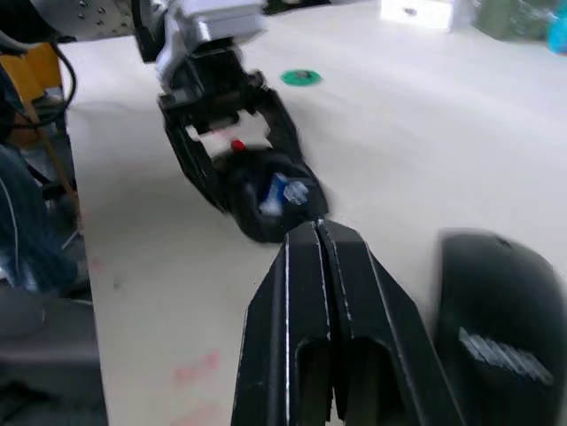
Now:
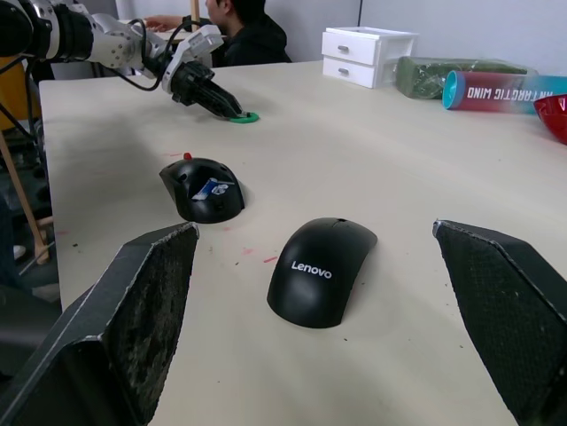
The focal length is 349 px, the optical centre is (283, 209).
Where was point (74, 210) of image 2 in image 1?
[105, 225]
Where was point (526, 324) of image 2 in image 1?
on the gripper
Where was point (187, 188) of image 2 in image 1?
[252, 194]
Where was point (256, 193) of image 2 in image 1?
[340, 190]
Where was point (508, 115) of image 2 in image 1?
out of view
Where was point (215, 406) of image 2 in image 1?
out of view
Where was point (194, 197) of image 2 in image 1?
[262, 206]
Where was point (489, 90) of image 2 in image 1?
out of view
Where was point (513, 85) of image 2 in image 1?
out of view
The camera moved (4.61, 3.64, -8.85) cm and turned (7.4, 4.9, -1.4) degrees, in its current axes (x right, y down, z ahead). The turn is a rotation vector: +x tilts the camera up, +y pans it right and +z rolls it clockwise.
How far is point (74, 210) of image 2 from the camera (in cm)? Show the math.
Same point in image 1: (105, 225)
Lens distortion: small
Without the rotation = (105, 225) rotated by (-7.4, -4.9, 1.4) degrees = (62, 268)
Disparity in y = 268 - 210 = 58 px
Pixels from centre = 268 - 209 = 59 px
Depth = (focal length * move down - pixels from centre * move ahead) / disparity = (349 * 3.64 - 59 * (-8.85)) / 58 = (1270.36 - (-522.15)) / 58 = 1792.51 / 58 = 30.9 cm
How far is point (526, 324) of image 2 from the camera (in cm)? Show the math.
Same point in image 1: it moves with the camera, so can't triangulate
Depth by eye ≈ 6.5 cm
